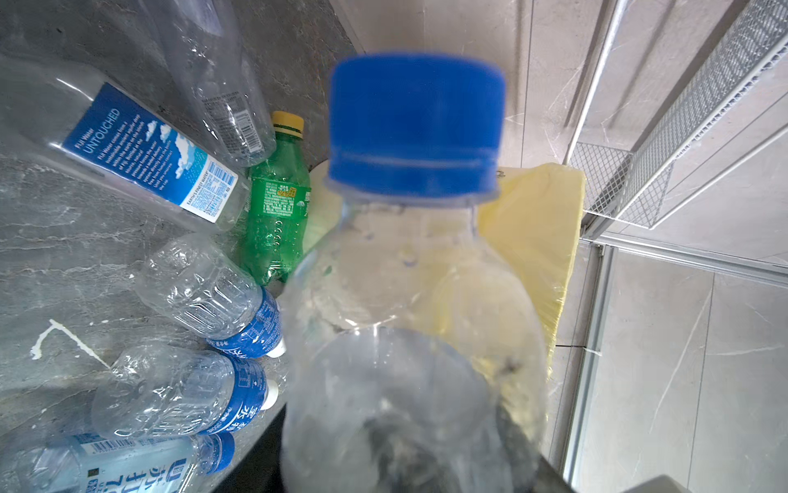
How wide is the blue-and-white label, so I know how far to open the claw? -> Something like 4.0 centimetres.
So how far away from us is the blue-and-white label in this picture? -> Close to 16.9 centimetres.
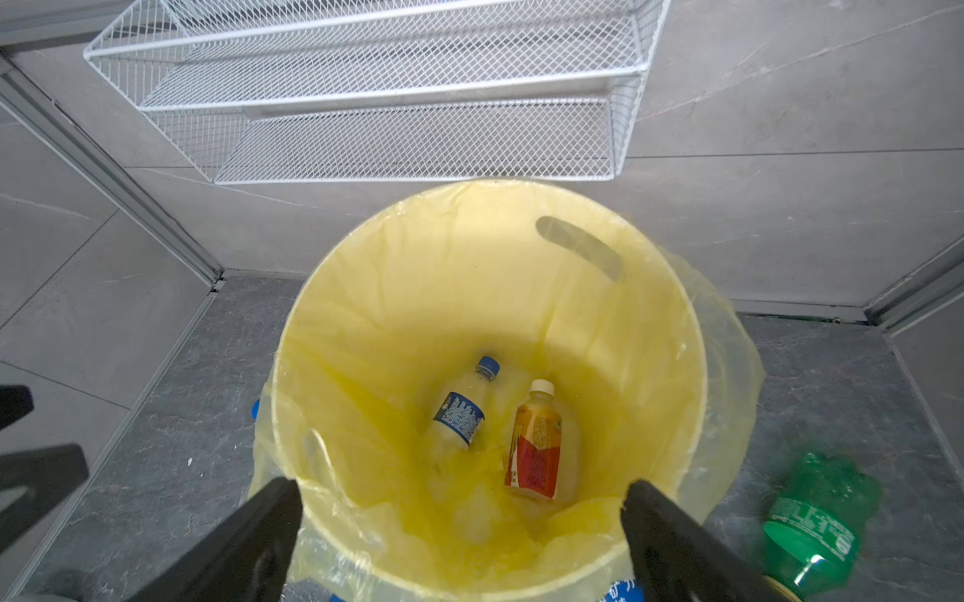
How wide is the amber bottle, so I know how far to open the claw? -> Something like 5.8 centimetres.
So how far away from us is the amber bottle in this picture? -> Close to 39.4 centimetres.
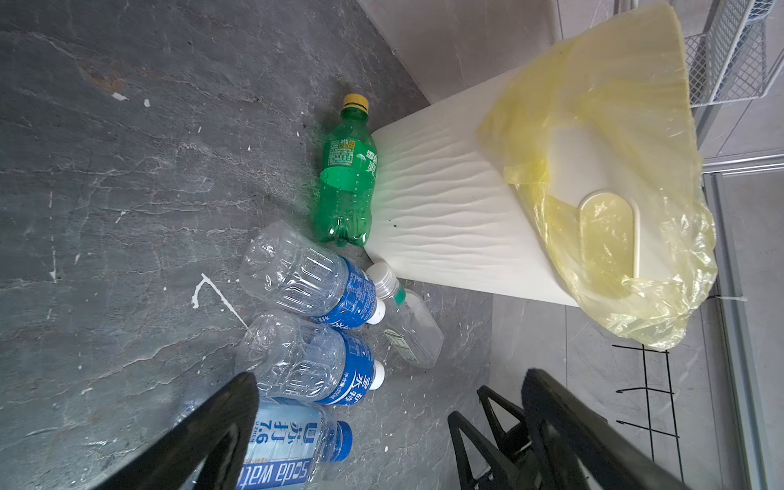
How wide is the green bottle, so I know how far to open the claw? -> Something like 5.8 centimetres.
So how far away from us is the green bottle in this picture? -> Close to 27.8 centimetres.
